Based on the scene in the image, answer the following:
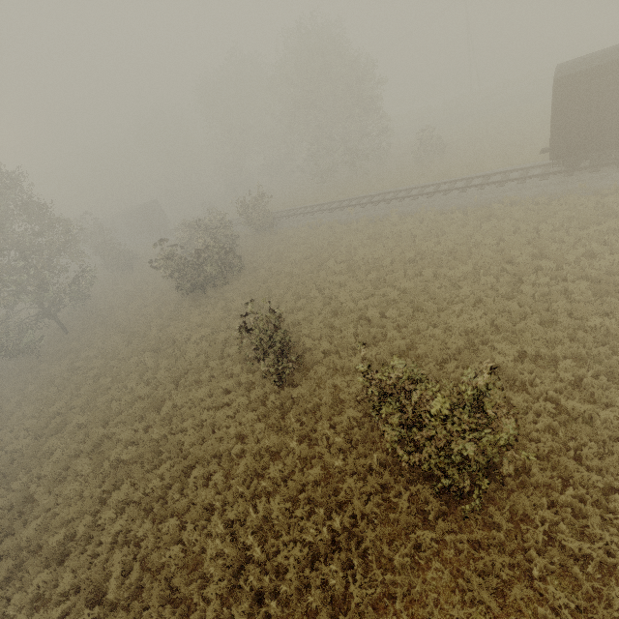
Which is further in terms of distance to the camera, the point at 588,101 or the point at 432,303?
the point at 588,101

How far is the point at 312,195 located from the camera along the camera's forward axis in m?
34.4

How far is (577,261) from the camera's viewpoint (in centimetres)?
1220

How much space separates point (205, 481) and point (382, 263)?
13301 mm

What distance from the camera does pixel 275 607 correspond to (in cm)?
670

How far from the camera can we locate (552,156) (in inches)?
628

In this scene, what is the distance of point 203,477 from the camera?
10281 mm

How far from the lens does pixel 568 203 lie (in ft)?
49.0

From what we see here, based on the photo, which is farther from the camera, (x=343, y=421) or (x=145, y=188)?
(x=145, y=188)

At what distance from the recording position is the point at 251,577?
7.13 meters

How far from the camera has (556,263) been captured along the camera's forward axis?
12.2m

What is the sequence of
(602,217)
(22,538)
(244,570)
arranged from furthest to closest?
(602,217) → (22,538) → (244,570)

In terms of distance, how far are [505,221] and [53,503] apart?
76.5 ft

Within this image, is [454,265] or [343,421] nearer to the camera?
[343,421]

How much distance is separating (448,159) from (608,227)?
1771 centimetres

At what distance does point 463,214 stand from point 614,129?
22.8ft

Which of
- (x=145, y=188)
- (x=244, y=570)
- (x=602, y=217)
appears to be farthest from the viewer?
(x=145, y=188)

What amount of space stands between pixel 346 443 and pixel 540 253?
38.2 feet

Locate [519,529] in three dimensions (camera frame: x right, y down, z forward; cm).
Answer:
(446, 466, 656)

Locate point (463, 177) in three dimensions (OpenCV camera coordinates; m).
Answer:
(11.04, -9.45, 22.16)
